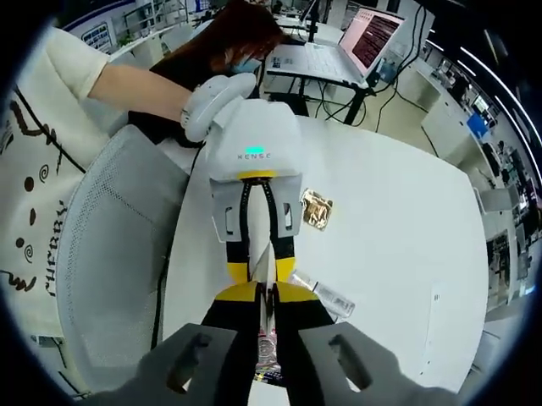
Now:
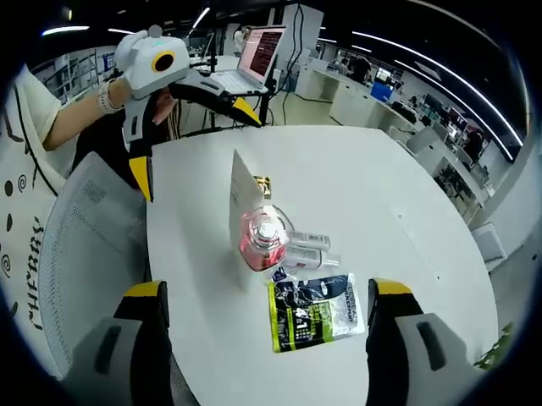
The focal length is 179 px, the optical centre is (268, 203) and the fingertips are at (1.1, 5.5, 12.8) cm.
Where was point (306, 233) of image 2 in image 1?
[336, 294]
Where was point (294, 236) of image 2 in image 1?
[322, 292]
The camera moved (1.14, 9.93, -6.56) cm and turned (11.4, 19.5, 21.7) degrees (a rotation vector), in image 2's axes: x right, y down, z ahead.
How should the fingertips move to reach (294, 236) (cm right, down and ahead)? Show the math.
Match in image 1: (322, 292)
Lens distortion: too large to triangulate
Depth by eye ≈ 29.4 cm
Right of the camera ≈ 4.3 cm
Down from the camera ≈ 5.6 cm
Offset = (right, down, depth) - fingertips = (4.3, 5.6, 29.4) - (1.1, 5.5, 12.8) = (3.2, 0.1, 16.6) cm
Between the fingers? no
